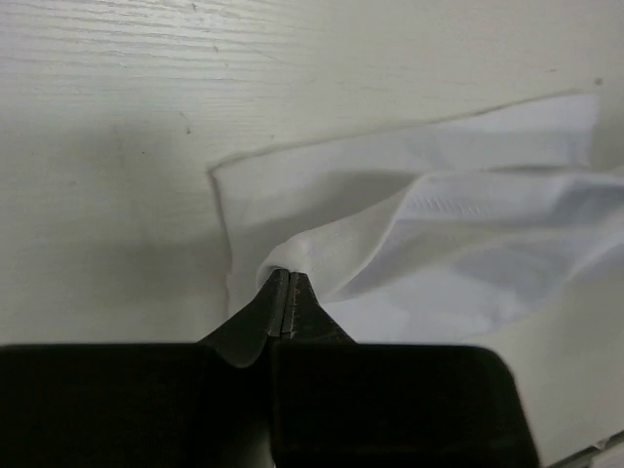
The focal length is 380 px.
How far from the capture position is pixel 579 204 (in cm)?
30.2

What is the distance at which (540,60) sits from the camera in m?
0.262

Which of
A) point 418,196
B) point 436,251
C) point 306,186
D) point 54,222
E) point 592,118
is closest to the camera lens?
point 54,222

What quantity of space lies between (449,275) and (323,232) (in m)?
0.117

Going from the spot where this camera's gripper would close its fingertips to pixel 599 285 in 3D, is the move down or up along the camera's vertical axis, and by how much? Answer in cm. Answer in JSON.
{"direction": "down", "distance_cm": 3.4}

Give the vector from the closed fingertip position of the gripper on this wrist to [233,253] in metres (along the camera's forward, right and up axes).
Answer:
(0.071, -0.036, 0.007)

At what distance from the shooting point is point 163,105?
0.588 feet

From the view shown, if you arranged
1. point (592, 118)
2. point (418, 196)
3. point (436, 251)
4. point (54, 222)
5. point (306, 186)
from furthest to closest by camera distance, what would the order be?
point (592, 118)
point (436, 251)
point (418, 196)
point (306, 186)
point (54, 222)

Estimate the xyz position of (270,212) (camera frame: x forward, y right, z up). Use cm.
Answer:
(22.1, -2.0, 1.5)

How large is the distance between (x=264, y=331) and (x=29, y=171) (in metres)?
0.147

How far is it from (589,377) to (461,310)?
299 mm

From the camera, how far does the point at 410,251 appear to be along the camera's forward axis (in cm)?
26.6

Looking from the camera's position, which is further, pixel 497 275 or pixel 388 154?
pixel 497 275

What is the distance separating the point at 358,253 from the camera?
0.244 metres

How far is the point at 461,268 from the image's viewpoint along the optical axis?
0.291 m

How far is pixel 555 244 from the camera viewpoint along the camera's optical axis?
0.314m

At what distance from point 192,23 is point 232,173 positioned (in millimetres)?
71

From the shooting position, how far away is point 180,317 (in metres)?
0.221

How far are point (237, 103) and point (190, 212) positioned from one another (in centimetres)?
6.1

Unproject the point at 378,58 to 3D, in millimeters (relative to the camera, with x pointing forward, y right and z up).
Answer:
(214, 42, 100)

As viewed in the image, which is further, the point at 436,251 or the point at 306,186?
the point at 436,251

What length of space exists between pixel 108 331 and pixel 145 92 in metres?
0.127

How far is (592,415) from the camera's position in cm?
52.3

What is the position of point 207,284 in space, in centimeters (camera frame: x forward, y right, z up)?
(22.1, -5.6, -2.7)

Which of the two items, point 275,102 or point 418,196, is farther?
point 418,196

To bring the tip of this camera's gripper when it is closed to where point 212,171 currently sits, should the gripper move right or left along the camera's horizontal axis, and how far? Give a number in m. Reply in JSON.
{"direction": "left", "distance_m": 0.043}

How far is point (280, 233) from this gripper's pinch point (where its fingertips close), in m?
0.081
